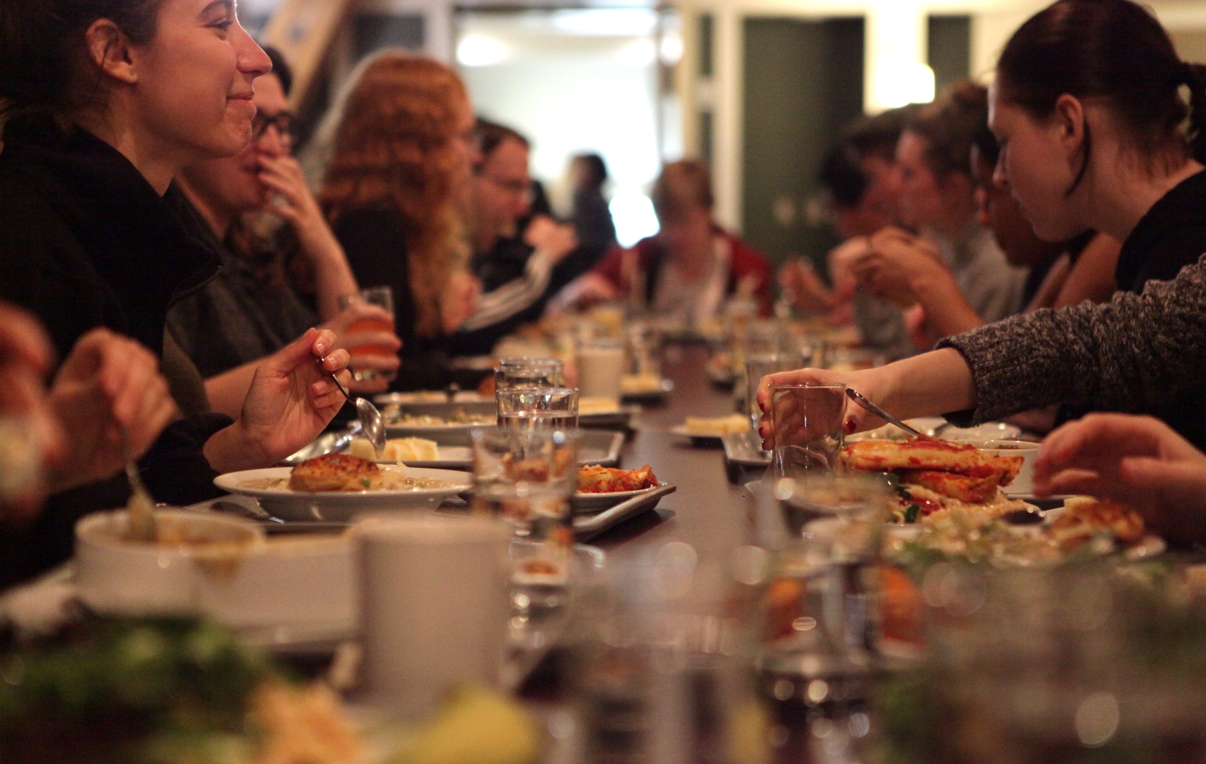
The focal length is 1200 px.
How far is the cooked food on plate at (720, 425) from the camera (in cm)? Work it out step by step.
Edge pixels: (684, 427), (749, 423)
Actual size ≈ 11.5 cm
Size in pixels = √((749 - 684)² + (427 - 423)²) = 65 px
Depth = focal length × actual size / size in pixels = 1200 × 11.5 / 65 = 212.3 cm
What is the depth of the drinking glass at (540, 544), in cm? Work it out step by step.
Edge pixels: (525, 428), (517, 638)
Actual size ≈ 17.9 cm
Size in pixels = √((525 - 517)² + (638 - 428)²) = 210 px
Depth = focal length × actual size / size in pixels = 1200 × 17.9 / 210 = 102.3 cm
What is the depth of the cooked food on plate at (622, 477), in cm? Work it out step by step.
Edge pixels: (576, 480), (657, 478)
Actual size ≈ 9.8 cm
Size in pixels = √((657 - 576)² + (480 - 478)²) = 81 px
Depth = focal length × actual size / size in pixels = 1200 × 9.8 / 81 = 145.2 cm
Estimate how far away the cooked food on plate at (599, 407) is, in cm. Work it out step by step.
Edge pixels: (578, 406), (619, 404)
Actual size ≈ 8.0 cm
Size in pixels = √((619 - 578)² + (406 - 404)²) = 41 px
Depth = focal length × actual size / size in pixels = 1200 × 8.0 / 41 = 234.1 cm
